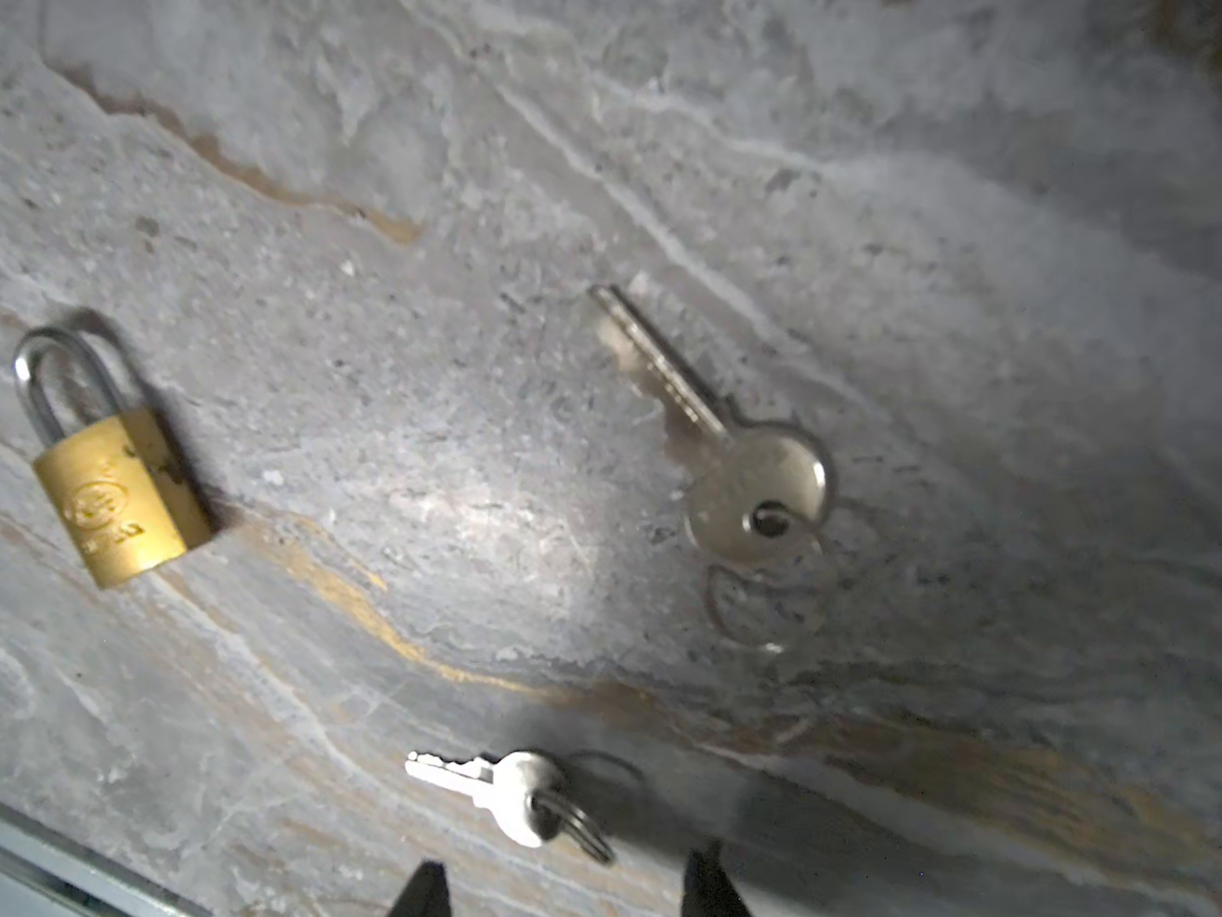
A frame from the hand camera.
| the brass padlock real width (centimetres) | 2.2 |
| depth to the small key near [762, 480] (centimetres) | 8.5 |
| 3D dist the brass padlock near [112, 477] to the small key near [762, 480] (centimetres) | 10.6 |
